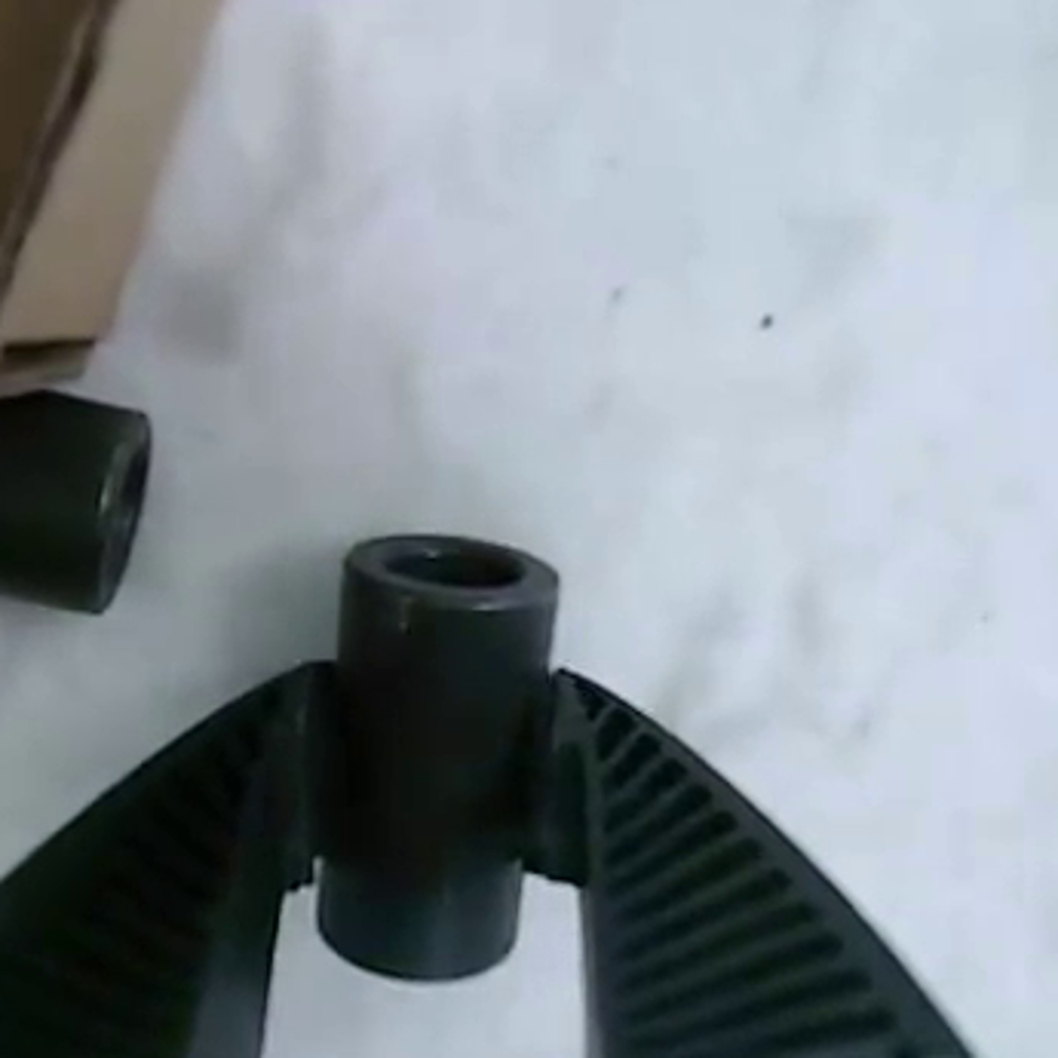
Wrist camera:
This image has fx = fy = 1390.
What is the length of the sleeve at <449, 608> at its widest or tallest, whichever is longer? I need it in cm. Roughly 4 centimeters
